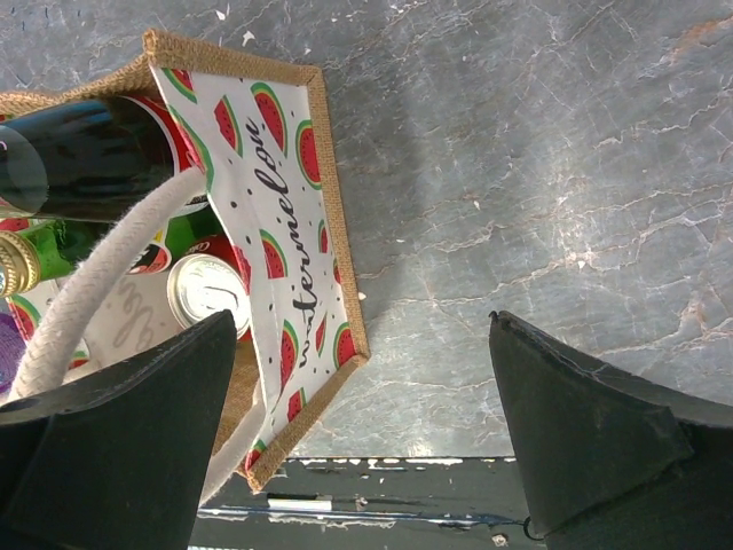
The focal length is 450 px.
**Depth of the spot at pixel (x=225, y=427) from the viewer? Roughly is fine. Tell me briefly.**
Depth: 0.25 m.

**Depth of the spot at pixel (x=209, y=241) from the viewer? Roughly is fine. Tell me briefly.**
Depth: 0.24 m.

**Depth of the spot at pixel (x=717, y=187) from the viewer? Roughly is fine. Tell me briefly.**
Depth: 0.26 m.

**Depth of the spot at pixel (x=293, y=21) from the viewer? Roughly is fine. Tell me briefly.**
Depth: 0.30 m.

